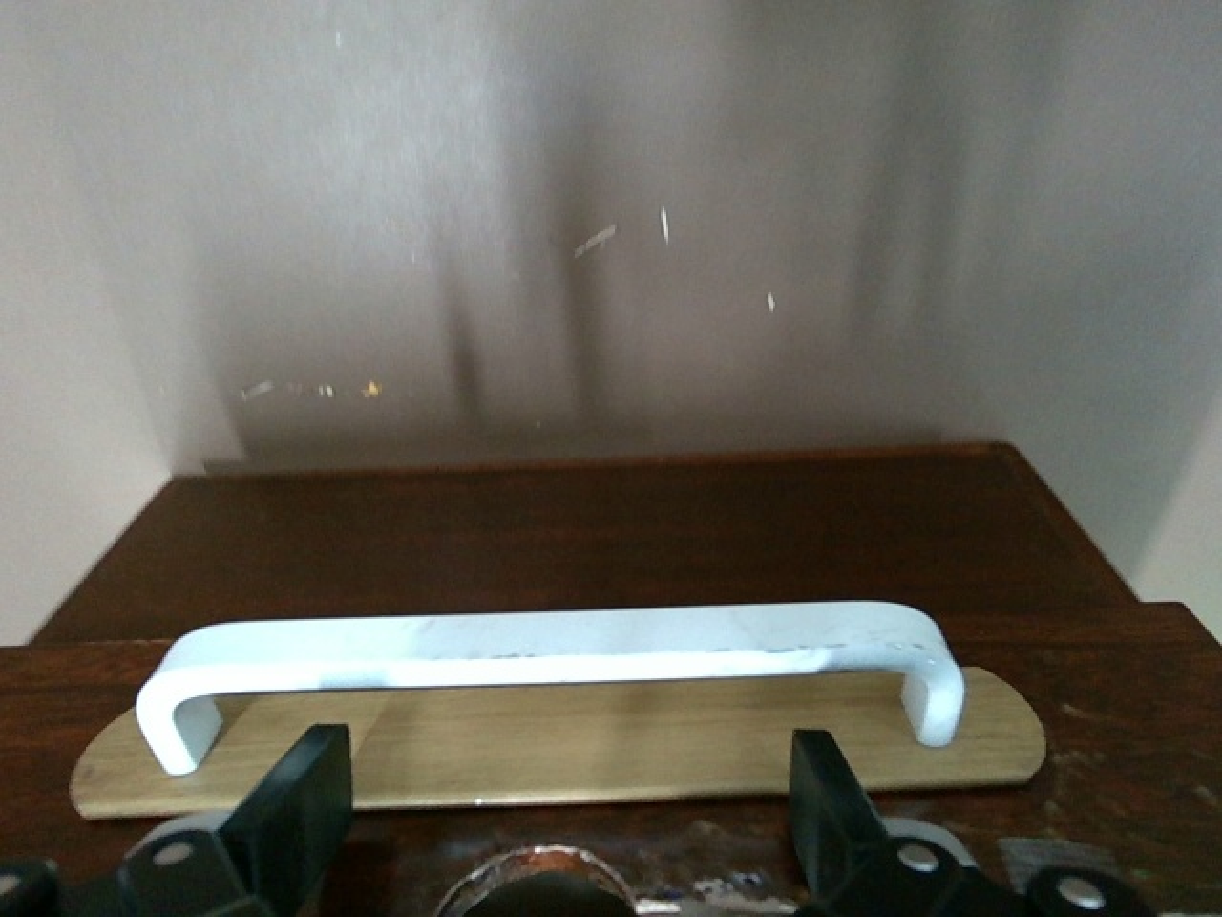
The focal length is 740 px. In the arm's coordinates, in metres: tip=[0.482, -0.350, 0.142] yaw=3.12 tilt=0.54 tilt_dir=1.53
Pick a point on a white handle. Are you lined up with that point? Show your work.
White handle: pixel (554, 650)
Where the gripper would land: (570, 746)
Error right in the image ≈ -0.002 m
Error up in the image ≈ 0.031 m
Image right, in the arm's axes = (cos(yaw), sin(yaw)) = (cos(3.12), sin(3.12)) = (-1.000, 0.022)
Image up, in the arm's axes = (-sin(yaw), cos(yaw)) = (-0.022, -1.000)
Move = error right * image right + error up * image up = -0.002 * (-1.000, 0.022) + 0.031 * (-0.022, -1.000) = (0.001, -0.031) m
New position = tip + move = (0.482, -0.350) + (0.001, -0.031) = (0.483, -0.381) m
Distance to move = sqrt(0.001^2 + (-0.031)^2) = 0.031 m
Lined up (within 0.02 m)? 0.031 >= 0.02, so no
